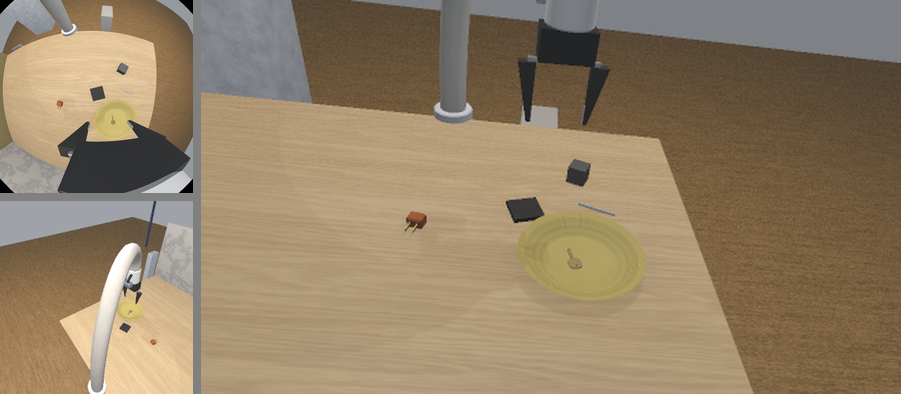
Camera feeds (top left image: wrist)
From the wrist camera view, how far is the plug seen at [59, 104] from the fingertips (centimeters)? 27.9cm
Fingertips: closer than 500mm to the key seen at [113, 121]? yes
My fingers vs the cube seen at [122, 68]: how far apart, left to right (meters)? right by 0.078m
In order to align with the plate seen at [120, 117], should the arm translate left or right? right
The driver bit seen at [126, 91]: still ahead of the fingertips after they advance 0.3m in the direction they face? no
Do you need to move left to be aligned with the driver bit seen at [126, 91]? no
